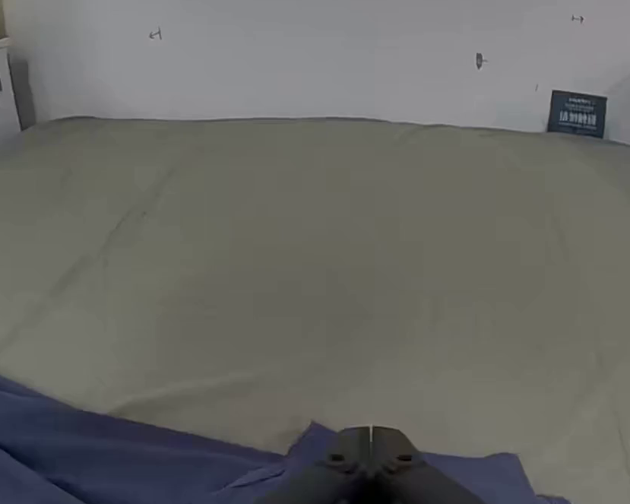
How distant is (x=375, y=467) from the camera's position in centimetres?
8.7

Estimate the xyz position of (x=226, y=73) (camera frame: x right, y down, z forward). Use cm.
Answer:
(-27.8, -53.0, 121.7)

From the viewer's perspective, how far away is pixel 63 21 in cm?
122.8

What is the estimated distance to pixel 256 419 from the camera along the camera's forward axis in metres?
0.333

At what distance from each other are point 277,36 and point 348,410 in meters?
1.093

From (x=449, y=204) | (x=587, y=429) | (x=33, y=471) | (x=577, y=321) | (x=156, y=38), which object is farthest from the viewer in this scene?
(x=156, y=38)

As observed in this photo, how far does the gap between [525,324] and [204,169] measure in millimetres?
638

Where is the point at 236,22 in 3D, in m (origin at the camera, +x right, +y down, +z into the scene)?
(-0.243, -0.658, 1.133)

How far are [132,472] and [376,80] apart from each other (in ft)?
3.670

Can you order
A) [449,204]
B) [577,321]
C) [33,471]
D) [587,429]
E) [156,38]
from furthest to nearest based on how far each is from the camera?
[156,38], [449,204], [577,321], [587,429], [33,471]

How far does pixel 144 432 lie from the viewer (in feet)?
0.974

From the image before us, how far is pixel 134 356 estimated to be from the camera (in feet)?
1.296

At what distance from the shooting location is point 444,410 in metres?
0.329

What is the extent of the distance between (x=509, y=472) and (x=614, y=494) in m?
0.092

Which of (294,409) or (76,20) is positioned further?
(76,20)

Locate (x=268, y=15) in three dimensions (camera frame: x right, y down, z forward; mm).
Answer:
(-148, -663, 1106)

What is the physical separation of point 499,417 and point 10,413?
413mm

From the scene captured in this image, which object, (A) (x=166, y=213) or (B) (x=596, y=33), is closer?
(A) (x=166, y=213)

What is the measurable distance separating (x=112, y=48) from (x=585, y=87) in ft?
4.856

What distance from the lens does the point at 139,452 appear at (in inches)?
10.92

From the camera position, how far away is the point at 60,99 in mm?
1382

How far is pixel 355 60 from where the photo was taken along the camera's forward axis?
112.3 centimetres

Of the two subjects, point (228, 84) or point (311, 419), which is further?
point (228, 84)
